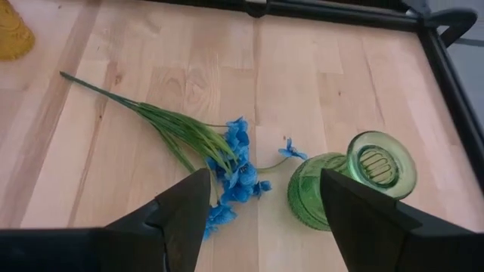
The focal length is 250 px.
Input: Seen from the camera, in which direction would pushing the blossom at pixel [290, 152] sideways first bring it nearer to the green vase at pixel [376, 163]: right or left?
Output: right
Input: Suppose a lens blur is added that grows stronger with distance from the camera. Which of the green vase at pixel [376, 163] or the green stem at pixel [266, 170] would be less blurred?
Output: the green vase
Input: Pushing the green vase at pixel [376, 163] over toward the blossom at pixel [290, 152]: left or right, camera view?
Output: left
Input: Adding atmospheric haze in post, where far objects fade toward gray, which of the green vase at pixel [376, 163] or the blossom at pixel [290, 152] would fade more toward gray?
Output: the blossom
